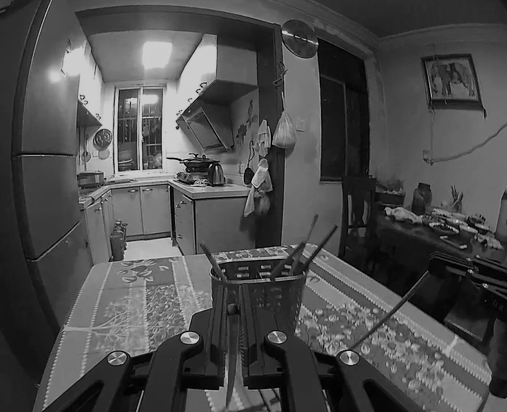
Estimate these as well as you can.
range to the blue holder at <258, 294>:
0.3 m
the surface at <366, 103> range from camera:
2.2 m
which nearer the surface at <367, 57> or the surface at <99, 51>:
The surface at <99, 51>
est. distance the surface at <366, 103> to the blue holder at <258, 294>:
2.5 m
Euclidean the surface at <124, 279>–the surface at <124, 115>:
3.3 m
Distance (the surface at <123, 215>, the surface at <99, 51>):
2.1 m
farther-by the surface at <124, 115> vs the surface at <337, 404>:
2.9 m
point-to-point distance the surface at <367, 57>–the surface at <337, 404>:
2.9 m
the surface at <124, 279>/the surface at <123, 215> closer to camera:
The surface at <124, 279>
